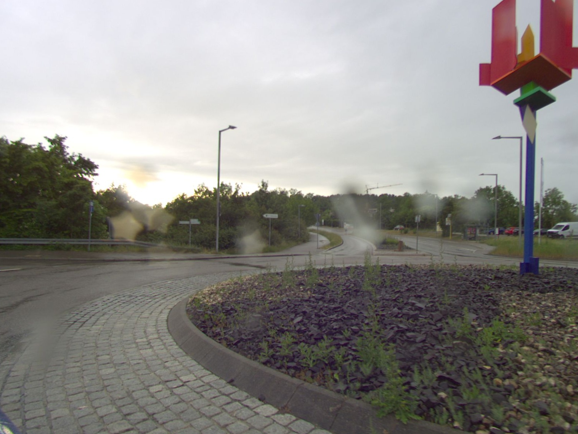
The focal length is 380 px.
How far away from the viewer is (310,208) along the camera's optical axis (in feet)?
232

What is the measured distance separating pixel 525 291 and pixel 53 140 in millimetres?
32853

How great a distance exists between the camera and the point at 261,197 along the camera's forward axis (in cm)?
5056

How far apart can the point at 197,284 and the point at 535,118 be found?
32.5 ft

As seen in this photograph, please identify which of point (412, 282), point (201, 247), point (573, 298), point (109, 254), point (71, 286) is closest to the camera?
point (573, 298)

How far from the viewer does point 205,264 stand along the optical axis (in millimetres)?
19304

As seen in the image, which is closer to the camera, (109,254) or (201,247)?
(109,254)

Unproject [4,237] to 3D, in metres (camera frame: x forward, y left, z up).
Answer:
(22.73, 17.09, -1.17)

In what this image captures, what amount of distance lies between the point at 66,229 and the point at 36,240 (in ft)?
8.21

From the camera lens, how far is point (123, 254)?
2296 cm

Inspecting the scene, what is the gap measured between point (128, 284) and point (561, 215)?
68733 mm

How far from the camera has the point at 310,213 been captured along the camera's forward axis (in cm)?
7080

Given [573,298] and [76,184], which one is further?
[76,184]

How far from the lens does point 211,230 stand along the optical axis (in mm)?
31754

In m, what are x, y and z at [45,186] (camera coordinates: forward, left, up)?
(24.36, 15.64, 1.87)

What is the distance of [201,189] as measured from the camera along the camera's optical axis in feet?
128

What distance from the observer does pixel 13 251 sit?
22.2m

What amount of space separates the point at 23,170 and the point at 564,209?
65.3 meters

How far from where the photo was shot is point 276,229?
4382 centimetres

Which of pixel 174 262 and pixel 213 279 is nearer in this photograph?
pixel 213 279

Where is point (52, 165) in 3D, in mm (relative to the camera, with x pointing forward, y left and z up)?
(25290, 15797, 3307)

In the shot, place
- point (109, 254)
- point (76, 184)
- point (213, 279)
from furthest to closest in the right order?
point (76, 184) > point (109, 254) > point (213, 279)

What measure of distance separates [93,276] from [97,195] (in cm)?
1877
